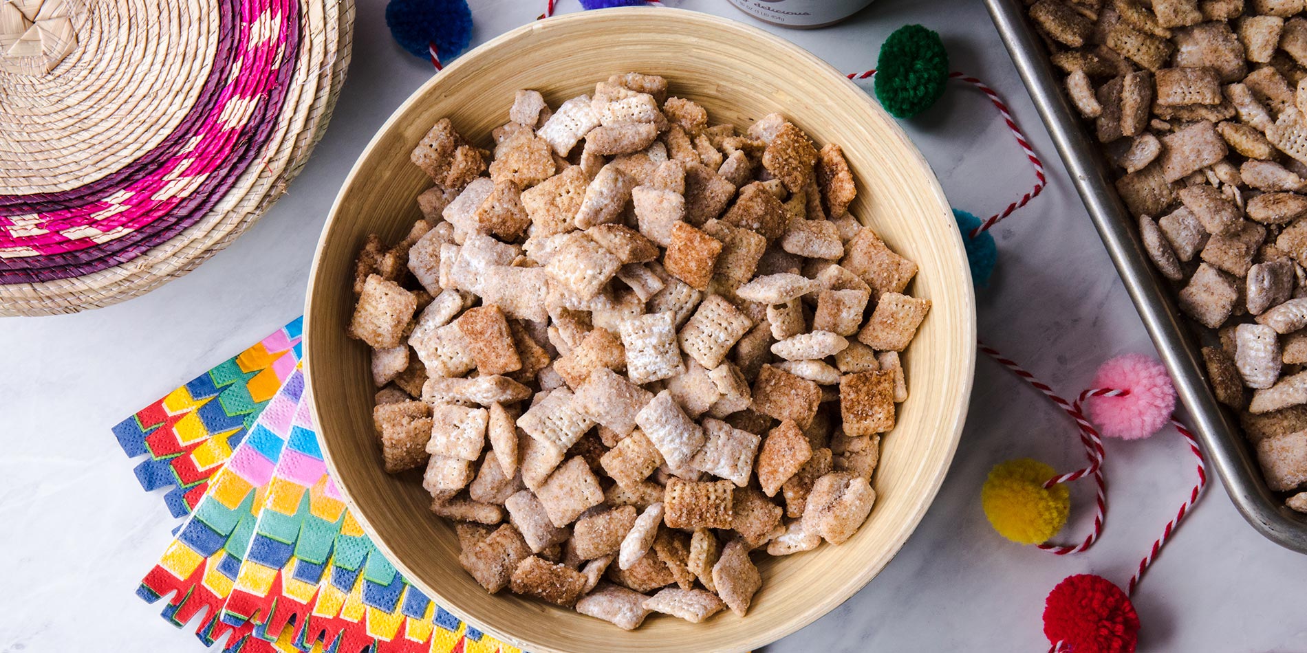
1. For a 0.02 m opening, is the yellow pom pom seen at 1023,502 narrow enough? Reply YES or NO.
NO
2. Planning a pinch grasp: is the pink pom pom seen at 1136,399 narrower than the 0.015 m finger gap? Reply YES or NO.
NO
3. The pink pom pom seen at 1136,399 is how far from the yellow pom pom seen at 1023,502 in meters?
0.060 m
